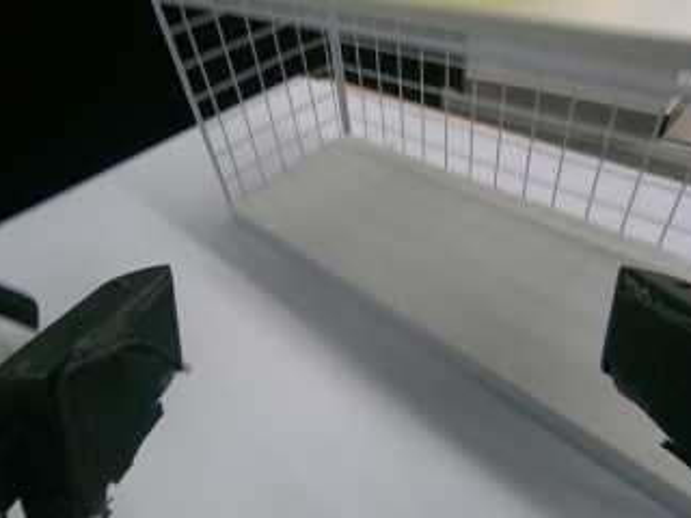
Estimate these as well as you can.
Prompt: Ranking point x=616, y=175 and point x=575, y=303 by distance from the camera, which comes out farther?
Response: Point x=616, y=175 is more distant.

Prompt: I'd like to know which is nearer the camera: point x=327, y=324 or point x=366, y=443.
Response: Point x=366, y=443 is closer.

Prompt: Calculate the distance from point x=327, y=324 to point x=366, y=443. No need to be exact.
Response: I get 0.09 m.

Prompt: distance camera point x=251, y=434
No need to be exact.
Response: The camera is 0.28 m from point x=251, y=434.

Prompt: Could you check if point x=616, y=260 is closer to the camera than 0.14 m? Yes or no?
Response: No

Prompt: Tell me how far it is between point x=575, y=303 and point x=616, y=175. No need to be exact.
Response: ~0.18 m

Prompt: Let me check the distance from point x=599, y=324 to point x=616, y=260. No need to be exact.
Response: That's roughly 0.06 m.

